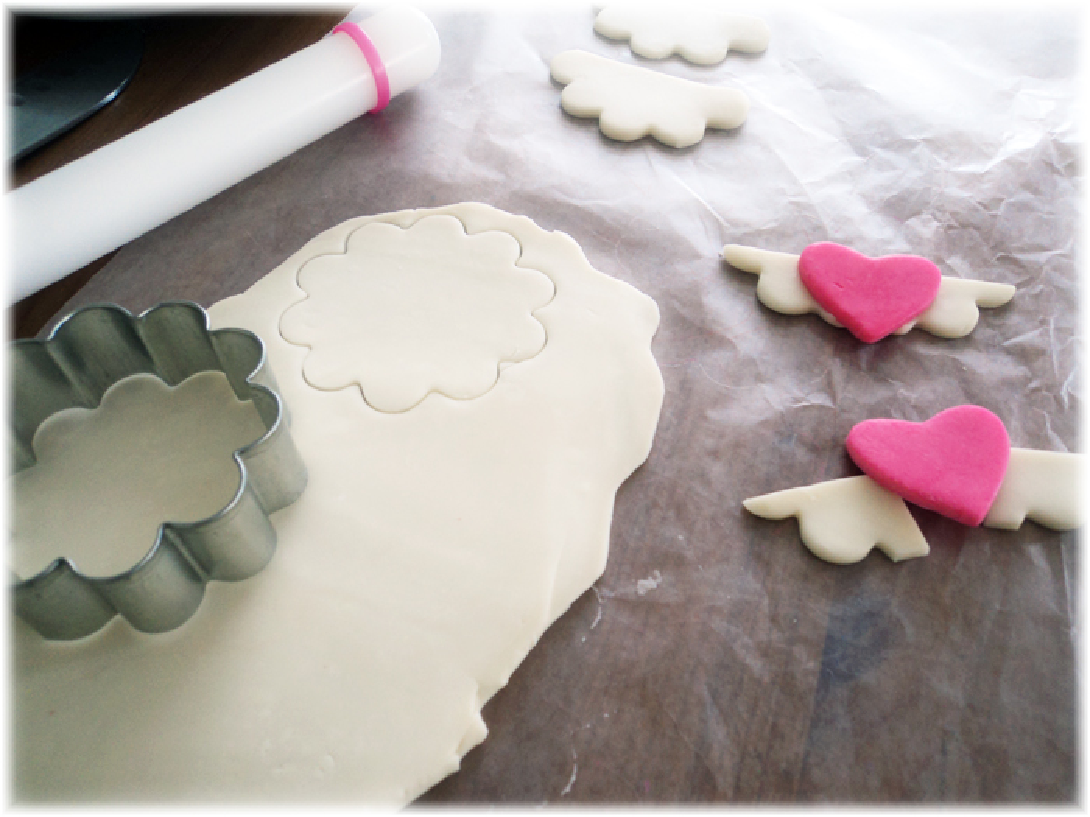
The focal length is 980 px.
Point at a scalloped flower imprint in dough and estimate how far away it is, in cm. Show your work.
Location: (418, 312)
Edge pixels: (281, 330), (552, 296)
Size in the image = sqrt((552 - 281)**2 + (330 - 296)**2) = 273 px
Physical size ~ 5.9 cm
Depth = focal length * physical size / size in the image = 980 * 5.9 / 273 = 21.2 cm
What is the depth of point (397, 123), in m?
0.260
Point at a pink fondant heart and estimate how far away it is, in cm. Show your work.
Location: (938, 459)
Edge pixels: (847, 447), (1006, 469)
Size in the image = sqrt((1006 - 847)**2 + (469 - 447)**2) = 161 px
Physical size ~ 3.2 cm
Depth = focal length * physical size / size in the image = 980 * 3.2 / 161 = 19.5 cm
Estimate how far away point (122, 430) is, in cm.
18.9
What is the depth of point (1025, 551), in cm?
18.8
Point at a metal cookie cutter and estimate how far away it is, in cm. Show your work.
Location: (175, 543)
Edge pixels: (153, 307), (159, 631)
Size in the image = sqrt((159 - 153)**2 + (631 - 307)**2) = 324 px
Physical size ~ 5.9 cm
Depth = focal length * physical size / size in the image = 980 * 5.9 / 324 = 17.8 cm
